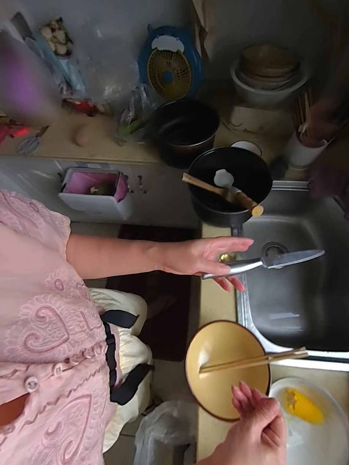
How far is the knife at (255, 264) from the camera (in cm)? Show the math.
Edge pixels: (202, 274), (324, 254)
True size across the view ~ 21.1 cm
Size in the image = sqrt((324 - 202)**2 + (274 - 254)**2) = 124 px
Focal length ~ 200 px
Distance from the camera = focal length * true size / size in the image = 200 * 21.1 / 124 = 34.0 cm
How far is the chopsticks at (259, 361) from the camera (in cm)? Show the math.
Edge pixels: (199, 371), (307, 352)
True size across the view ~ 24.1 cm
Size in the image = sqrt((307 - 199)**2 + (371 - 352)**2) = 110 px
Distance from the camera = focal length * true size / size in the image = 200 * 24.1 / 110 = 43.8 cm
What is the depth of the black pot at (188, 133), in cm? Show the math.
Edge pixels: (184, 97), (184, 169)
True size across the view ~ 25.7 cm
Size in the image = 169 - 97 = 72 px
Distance from the camera = focal length * true size / size in the image = 200 * 25.7 / 72 = 71.4 cm
